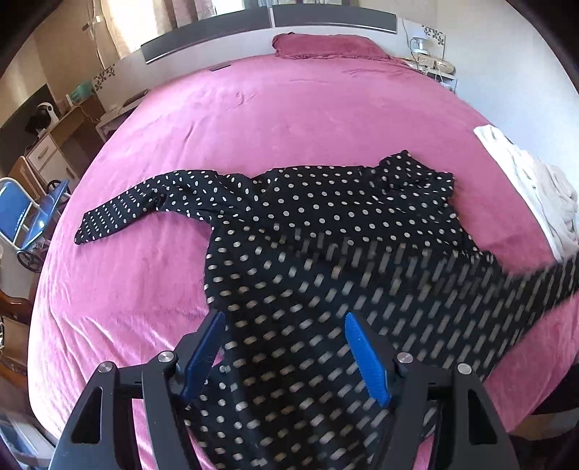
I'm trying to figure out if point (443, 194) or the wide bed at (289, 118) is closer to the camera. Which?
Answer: In the depth comparison of point (443, 194) and the wide bed at (289, 118), the closer one is point (443, 194).
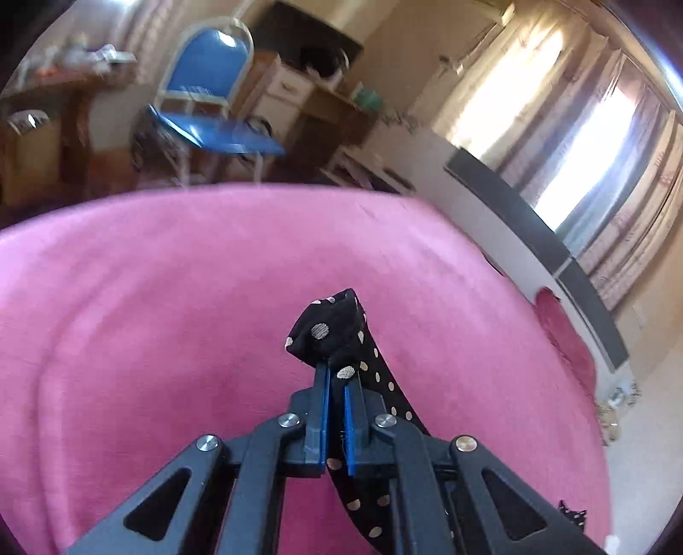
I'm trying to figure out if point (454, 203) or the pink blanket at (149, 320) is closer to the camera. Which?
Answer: In the depth comparison of point (454, 203) and the pink blanket at (149, 320), the closer one is the pink blanket at (149, 320).
